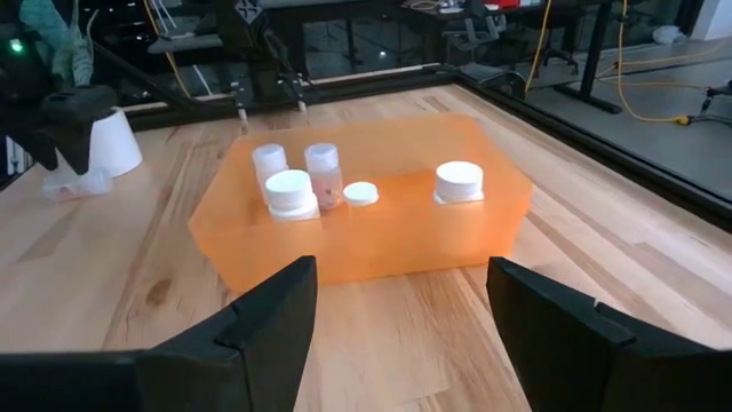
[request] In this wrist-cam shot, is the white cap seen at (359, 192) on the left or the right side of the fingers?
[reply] left
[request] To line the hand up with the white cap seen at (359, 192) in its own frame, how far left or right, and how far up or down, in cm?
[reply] left: 2.1 centimetres and down: 3.4 centimetres
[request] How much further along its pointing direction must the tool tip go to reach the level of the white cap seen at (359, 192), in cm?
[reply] 17.5 centimetres
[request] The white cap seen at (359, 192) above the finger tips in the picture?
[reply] yes
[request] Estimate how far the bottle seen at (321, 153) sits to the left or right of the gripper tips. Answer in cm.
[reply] left: 5.9 centimetres
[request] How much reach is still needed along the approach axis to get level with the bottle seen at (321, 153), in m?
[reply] 0.249 metres
